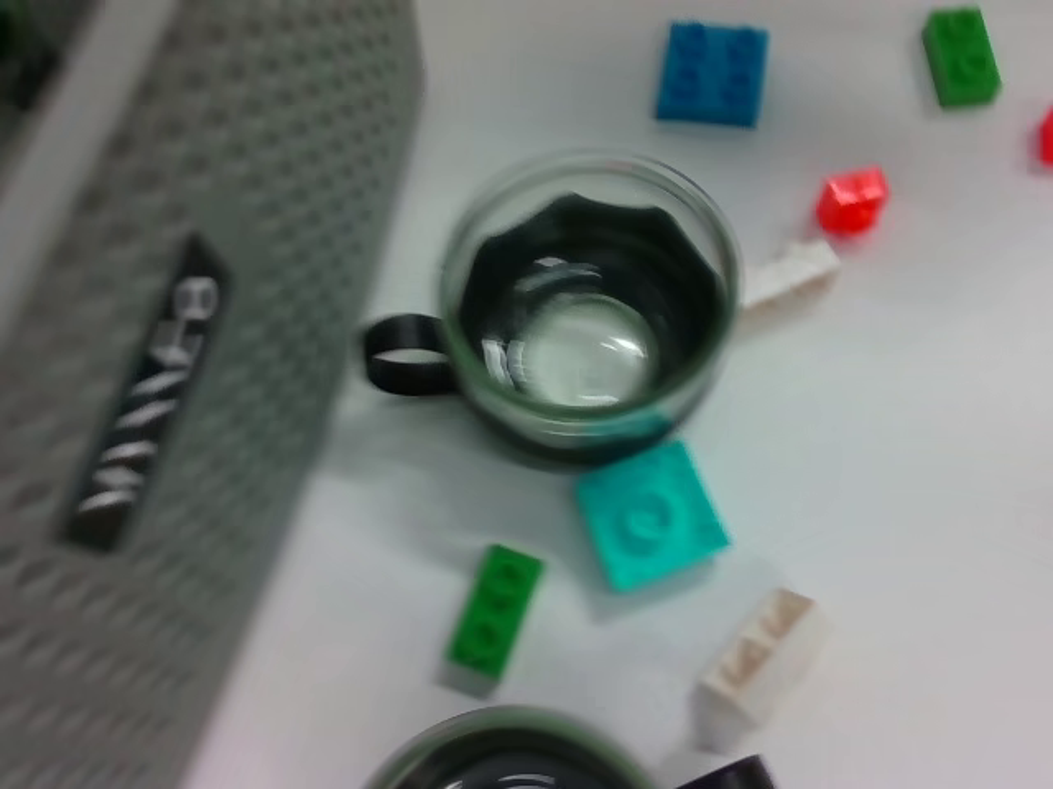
Hey, how wide's the green brick @ (484, 640) (centimetres)? Leave out the unit.
=> 1.4
Estimate, in the real 3D scene, the distance from the blue block @ (652, 521) to the green brick @ (484, 640). Measure in centimetres. Leave out the unit.
=> 5.3
What would a ruler say the green brick @ (484, 640) is, lengthwise (centimetres)? Leave out the unit.
=> 3.1
To grasp the blue block @ (652, 521), what opening width is needed (centimetres)? Leave out the unit.
=> 3.1
what is distance of the blue block @ (652, 521) to the camera
Measure in centimetres. Leave out the unit.
=> 26.0
